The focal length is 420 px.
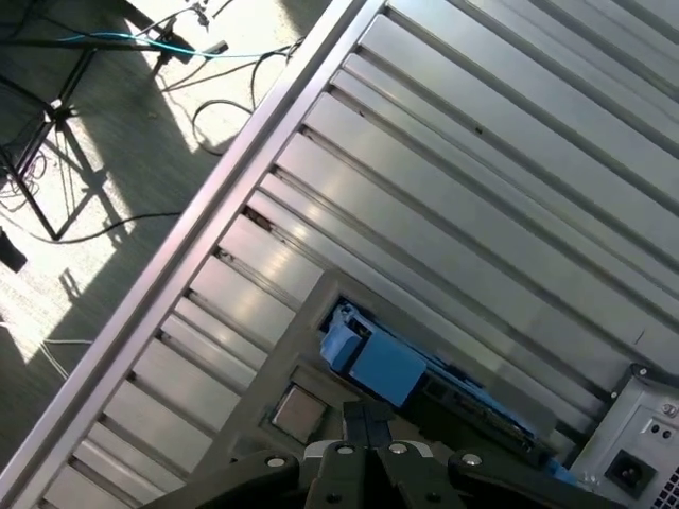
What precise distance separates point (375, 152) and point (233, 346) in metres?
0.19

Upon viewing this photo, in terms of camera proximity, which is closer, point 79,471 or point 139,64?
point 79,471

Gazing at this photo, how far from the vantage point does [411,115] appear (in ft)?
1.12

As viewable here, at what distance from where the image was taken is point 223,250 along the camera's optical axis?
34.5cm

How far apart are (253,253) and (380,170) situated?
0.400 ft

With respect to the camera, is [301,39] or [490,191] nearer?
[490,191]

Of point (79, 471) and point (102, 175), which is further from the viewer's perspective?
point (102, 175)

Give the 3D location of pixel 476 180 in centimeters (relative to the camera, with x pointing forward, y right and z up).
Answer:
(34.0, 11.3, 6.4)

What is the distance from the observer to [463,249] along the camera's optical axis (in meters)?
0.34

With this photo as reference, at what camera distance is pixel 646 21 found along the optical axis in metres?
0.35

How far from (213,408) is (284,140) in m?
0.22

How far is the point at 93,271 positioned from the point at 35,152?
1.199ft

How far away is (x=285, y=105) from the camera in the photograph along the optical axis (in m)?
0.34

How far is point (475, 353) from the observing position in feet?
1.10

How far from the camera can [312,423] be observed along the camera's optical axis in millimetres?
313

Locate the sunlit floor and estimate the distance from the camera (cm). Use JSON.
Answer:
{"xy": [96, 181], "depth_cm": 116.9}

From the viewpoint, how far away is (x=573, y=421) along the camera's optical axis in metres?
0.33

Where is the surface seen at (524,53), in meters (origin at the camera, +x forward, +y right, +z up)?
(0.344, 0.155, 0.170)
